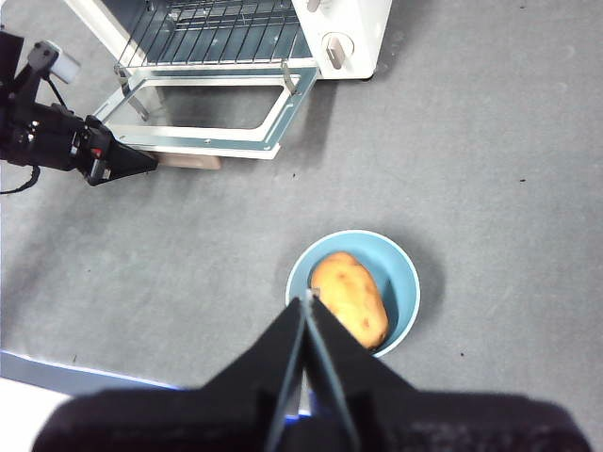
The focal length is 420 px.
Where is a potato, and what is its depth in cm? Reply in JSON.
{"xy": [349, 289], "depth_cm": 37.6}
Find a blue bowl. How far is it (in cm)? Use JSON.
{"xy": [390, 266], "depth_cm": 41.2}
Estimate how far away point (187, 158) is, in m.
0.534
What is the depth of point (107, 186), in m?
0.598
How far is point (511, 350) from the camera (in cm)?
37.4
